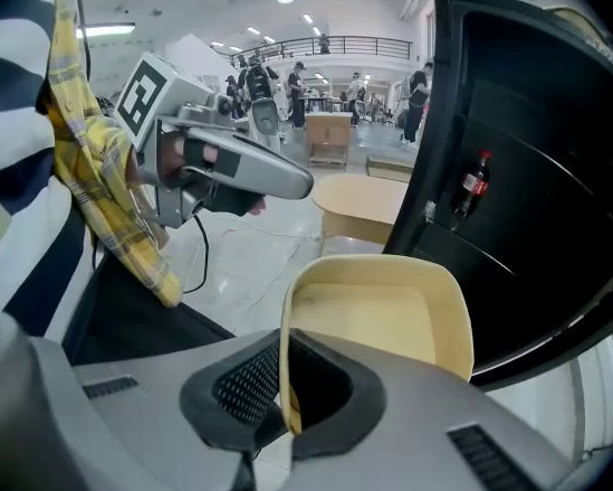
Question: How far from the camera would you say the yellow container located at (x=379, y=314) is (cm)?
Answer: ~14.5 cm

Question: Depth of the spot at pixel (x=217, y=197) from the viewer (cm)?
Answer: ~16.4 cm

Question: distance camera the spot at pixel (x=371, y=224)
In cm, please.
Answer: ~69.2 cm

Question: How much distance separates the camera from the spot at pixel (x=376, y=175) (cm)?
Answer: ~165.4 cm

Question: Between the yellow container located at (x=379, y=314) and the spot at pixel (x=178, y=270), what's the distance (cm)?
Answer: ~115.6 cm

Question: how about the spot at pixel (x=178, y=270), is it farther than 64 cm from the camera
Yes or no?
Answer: yes

